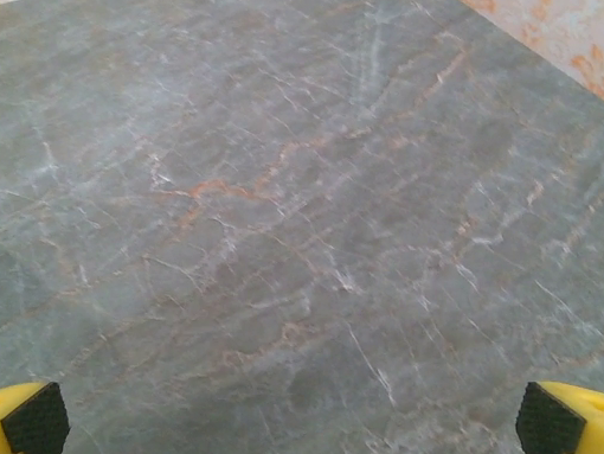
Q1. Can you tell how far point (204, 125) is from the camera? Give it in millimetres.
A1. 242 millimetres from the camera.

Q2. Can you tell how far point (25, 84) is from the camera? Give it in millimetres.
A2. 275 millimetres from the camera.

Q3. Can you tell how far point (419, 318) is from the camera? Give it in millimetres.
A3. 167 millimetres from the camera.

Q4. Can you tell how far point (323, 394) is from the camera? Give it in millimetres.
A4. 152 millimetres from the camera.

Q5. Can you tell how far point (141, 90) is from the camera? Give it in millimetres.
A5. 265 millimetres from the camera.

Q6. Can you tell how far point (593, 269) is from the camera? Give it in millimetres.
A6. 177 millimetres from the camera.

